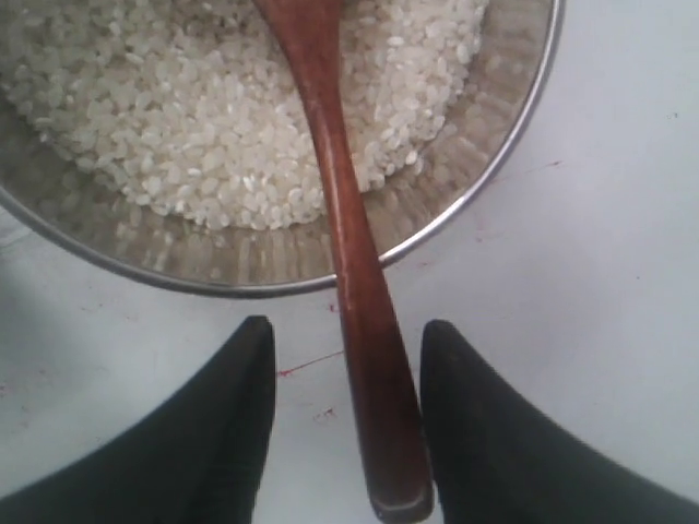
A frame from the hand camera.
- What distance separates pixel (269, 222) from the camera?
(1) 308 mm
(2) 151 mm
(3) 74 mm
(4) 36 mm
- 2
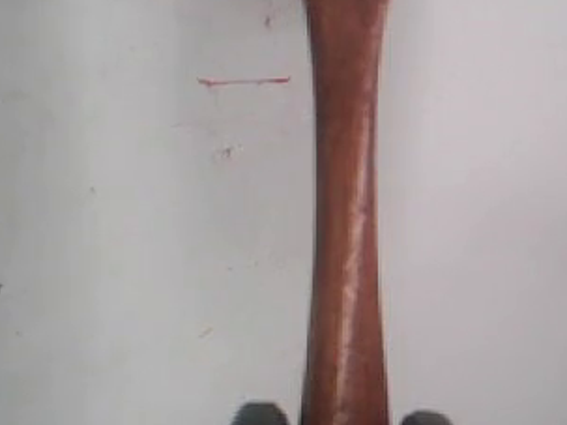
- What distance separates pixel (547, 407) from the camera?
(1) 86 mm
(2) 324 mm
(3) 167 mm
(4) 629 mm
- 4
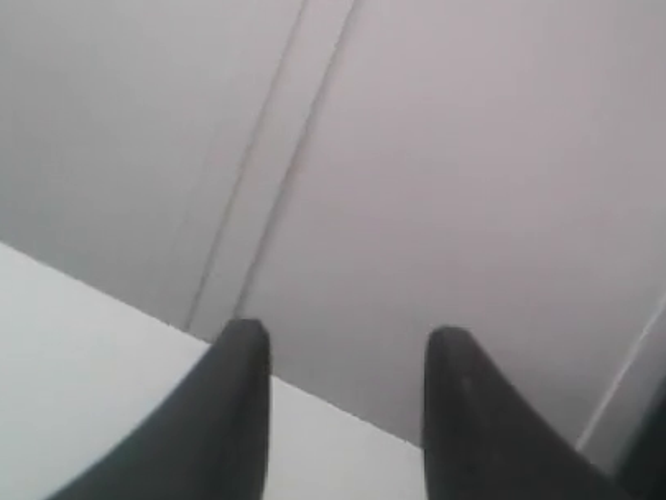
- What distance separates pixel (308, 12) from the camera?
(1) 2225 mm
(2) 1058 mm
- 2
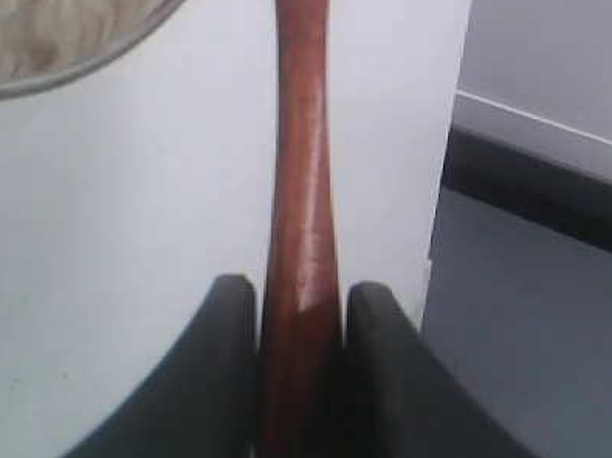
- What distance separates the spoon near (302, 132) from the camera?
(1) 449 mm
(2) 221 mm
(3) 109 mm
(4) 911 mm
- 3
